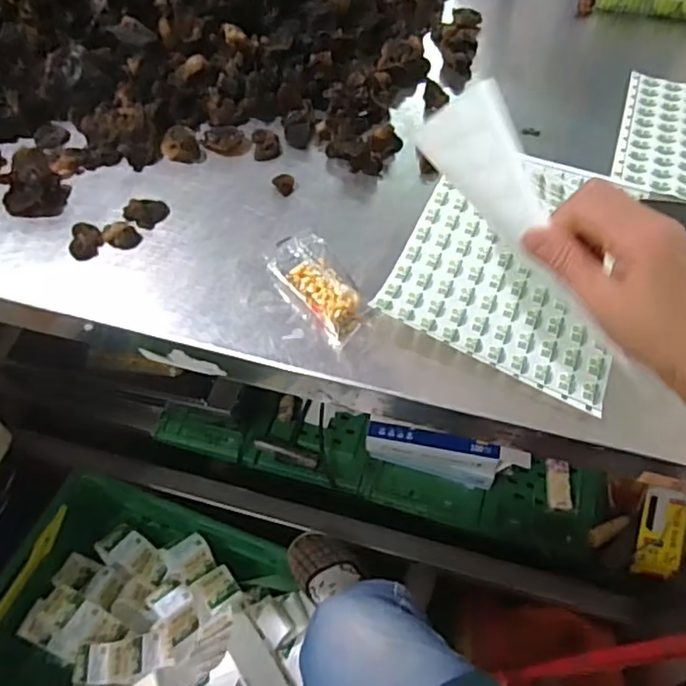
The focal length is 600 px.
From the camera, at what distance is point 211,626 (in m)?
1.013

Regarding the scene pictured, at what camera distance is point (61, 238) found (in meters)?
0.605

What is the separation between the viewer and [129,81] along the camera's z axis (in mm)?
664

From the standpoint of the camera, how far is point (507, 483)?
3.406ft

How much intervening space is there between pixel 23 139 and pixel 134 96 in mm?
128

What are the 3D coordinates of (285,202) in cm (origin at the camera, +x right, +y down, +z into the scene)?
(-5.5, -14.6, 61.3)

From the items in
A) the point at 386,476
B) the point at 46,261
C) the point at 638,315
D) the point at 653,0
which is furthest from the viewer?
the point at 386,476

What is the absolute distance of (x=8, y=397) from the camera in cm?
114.9

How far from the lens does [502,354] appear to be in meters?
0.503

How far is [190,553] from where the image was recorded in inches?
43.75

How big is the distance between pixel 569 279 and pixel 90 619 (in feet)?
3.522

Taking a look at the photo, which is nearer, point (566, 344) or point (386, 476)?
point (566, 344)

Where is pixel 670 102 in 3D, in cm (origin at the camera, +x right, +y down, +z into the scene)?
(39.9, -29.4, 67.8)

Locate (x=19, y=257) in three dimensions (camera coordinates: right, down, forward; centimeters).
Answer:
(-30.1, -8.5, 59.6)

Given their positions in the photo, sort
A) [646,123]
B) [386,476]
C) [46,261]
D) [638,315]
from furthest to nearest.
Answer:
1. [386,476]
2. [646,123]
3. [46,261]
4. [638,315]

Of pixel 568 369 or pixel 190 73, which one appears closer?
pixel 568 369

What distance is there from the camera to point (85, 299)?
0.574 m

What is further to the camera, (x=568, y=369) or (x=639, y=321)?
(x=568, y=369)

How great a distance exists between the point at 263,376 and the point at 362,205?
20.3 centimetres

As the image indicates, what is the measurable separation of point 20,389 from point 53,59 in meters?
0.666

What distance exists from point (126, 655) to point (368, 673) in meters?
0.702

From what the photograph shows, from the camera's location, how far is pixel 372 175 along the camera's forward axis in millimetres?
629
